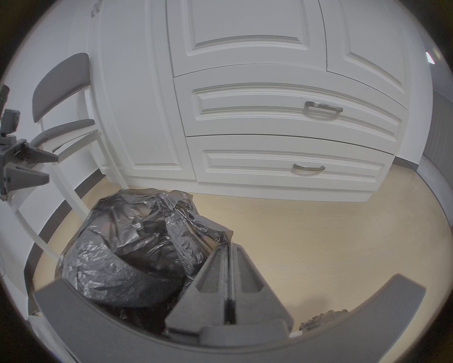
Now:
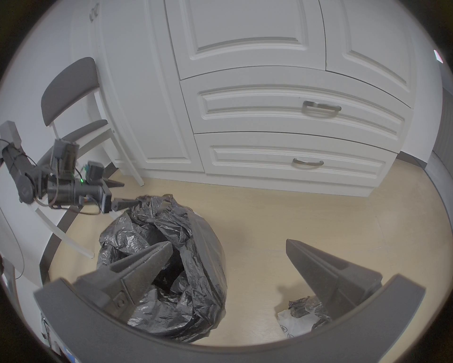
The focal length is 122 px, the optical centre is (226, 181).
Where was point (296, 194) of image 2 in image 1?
[295, 203]
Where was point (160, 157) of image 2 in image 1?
[148, 163]
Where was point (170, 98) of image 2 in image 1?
[162, 97]
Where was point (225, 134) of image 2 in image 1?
[220, 136]
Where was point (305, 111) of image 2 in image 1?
[306, 112]
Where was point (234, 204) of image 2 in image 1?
[229, 215]
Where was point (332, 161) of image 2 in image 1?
[333, 165]
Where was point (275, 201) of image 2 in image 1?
[274, 211]
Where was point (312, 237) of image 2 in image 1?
[317, 248]
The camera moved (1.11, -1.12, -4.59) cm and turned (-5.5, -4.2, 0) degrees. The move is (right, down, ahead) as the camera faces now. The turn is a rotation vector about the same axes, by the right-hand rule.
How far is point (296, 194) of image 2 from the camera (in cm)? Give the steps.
Same point in image 1: (295, 203)
Lens distortion: too large to triangulate
Estimated depth: about 47.6 cm
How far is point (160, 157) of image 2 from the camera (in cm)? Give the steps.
Same point in image 1: (148, 163)
Lens distortion: too large to triangulate
Estimated depth: about 54.3 cm
